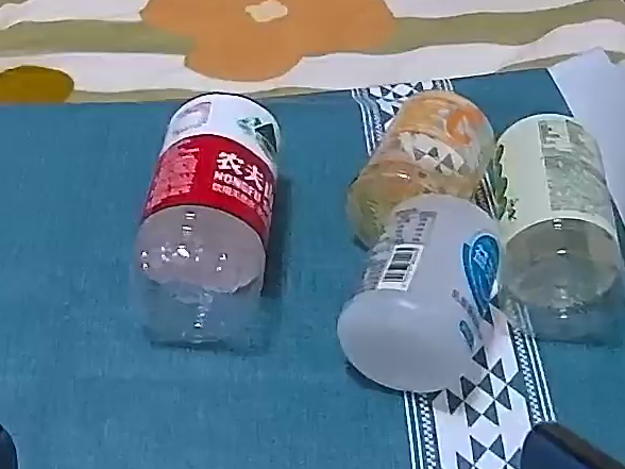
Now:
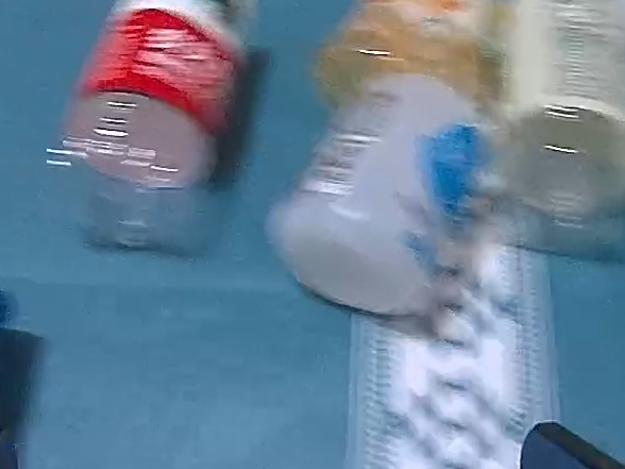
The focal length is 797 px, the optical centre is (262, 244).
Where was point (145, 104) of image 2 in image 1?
[218, 217]
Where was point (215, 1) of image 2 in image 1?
[260, 131]
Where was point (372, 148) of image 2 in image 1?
[420, 254]
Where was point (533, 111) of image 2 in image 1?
[541, 223]
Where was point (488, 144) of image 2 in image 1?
[499, 252]
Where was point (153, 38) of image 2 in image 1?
[218, 160]
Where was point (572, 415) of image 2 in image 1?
hidden
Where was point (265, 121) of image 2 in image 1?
[295, 239]
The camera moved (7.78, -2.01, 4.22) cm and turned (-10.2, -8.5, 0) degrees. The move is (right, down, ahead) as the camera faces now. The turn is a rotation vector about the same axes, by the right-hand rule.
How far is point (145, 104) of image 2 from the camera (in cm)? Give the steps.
Same point in image 1: (218, 217)
Lens distortion: small
Without the rotation = (218, 217) rotated by (10.2, 8.5, 0) degrees = (337, 72)
Shift in x = 337 - 145 = 192 px
Pixels from centre = 337 - 262 = 75 px
Depth = (focal length * move right - pixels from centre * move ahead) / shift = (797 * 7.78 - 75 * 4.22) / 192 = (6200.66 - 316.5) / 192 = 5884.16 / 192 = 30.6 cm
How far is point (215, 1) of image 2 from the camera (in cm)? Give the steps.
Same point in image 1: (260, 131)
Lens distortion: too large to triangulate
Depth by eye ~ 33.8 cm
